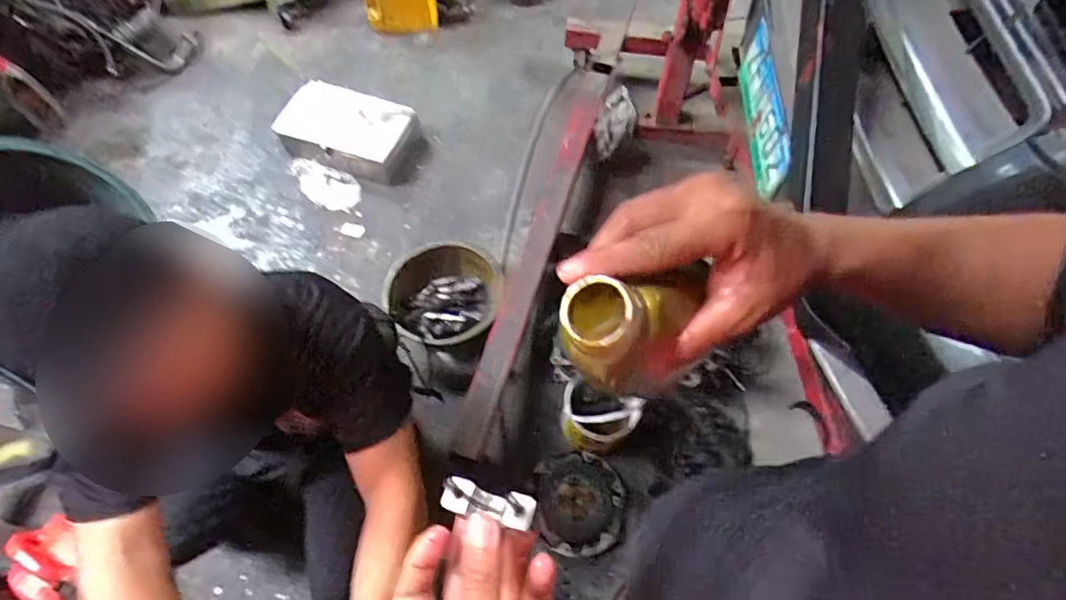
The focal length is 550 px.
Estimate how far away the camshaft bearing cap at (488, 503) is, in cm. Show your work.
Opposite edges: (441, 492), (535, 515)
Real span ≈ 5.1 cm
Span in the image = √((535 − 441)² + (515 − 492)²) = 97 px
Depth = focal length × real span / span in the image = 550 × 5.1 / 97 = 28.9 cm
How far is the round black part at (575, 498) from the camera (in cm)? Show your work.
Opposite edges: (580, 452), (580, 558)
Real span ≈ 26.8 cm
Span in the image = 558 − 452 = 106 px
Depth = focal length × real span / span in the image = 550 × 26.8 / 106 = 139.1 cm
